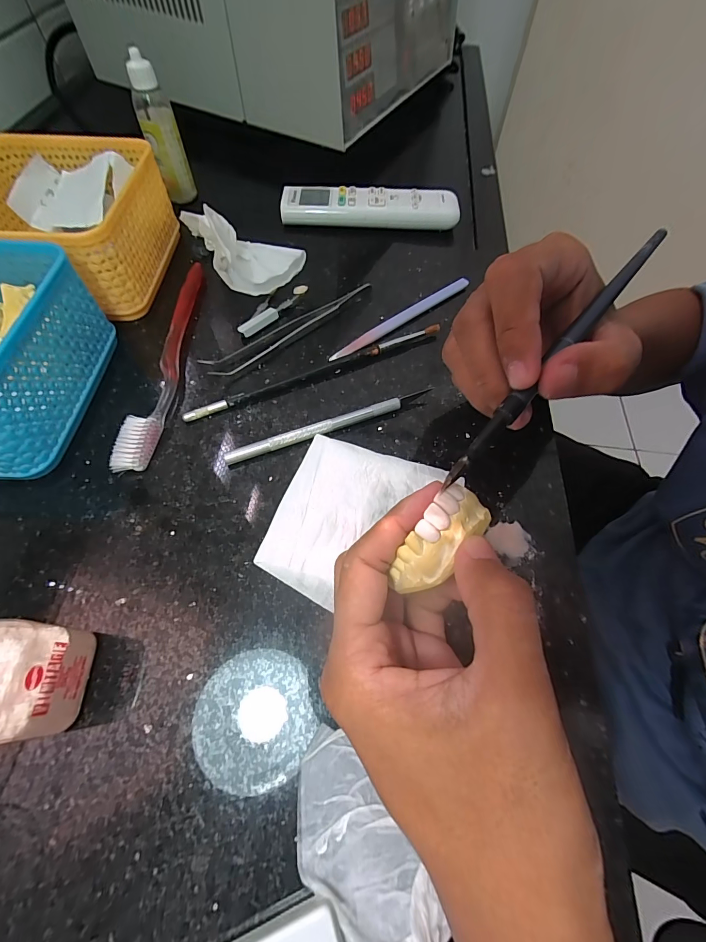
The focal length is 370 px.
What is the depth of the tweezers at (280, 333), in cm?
27.6
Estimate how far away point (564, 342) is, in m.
0.157
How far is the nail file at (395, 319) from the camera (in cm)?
28.6
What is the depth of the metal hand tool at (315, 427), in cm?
23.6
